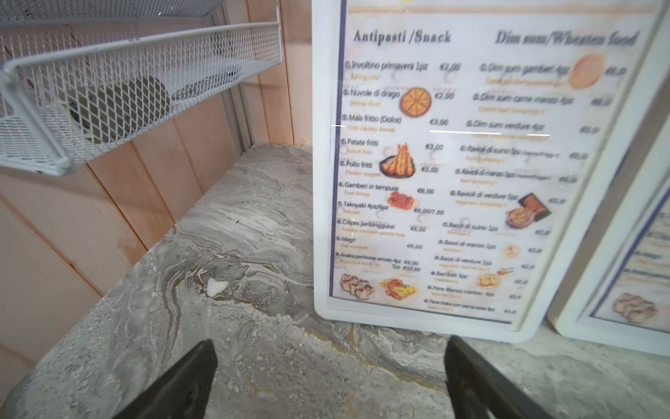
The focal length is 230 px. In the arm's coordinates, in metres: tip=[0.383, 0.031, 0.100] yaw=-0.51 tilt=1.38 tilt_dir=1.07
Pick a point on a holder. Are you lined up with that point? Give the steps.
Holder: pixel (321, 181)
Spot straight below the gripper: (333, 415)
Error right in the image ≈ -0.005 m
Error up in the image ≈ 0.085 m
Image right, in the arm's axes = (cos(yaw), sin(yaw)) = (cos(-0.51), sin(-0.51)) = (0.873, -0.488)
Image up, in the arm's axes = (-sin(yaw), cos(yaw)) = (0.488, 0.873)
Move = error right × image right + error up × image up = -0.005 × (0.873, -0.488) + 0.085 × (0.488, 0.873) = (0.037, 0.077) m
Target = tip + move = (0.383, 0.031) + (0.037, 0.077) = (0.420, 0.108) m
Length of the move = √(0.037² + 0.077²) = 0.085 m
Lined up (within 0.02 m)? 0.085 ≥ 0.02, so no
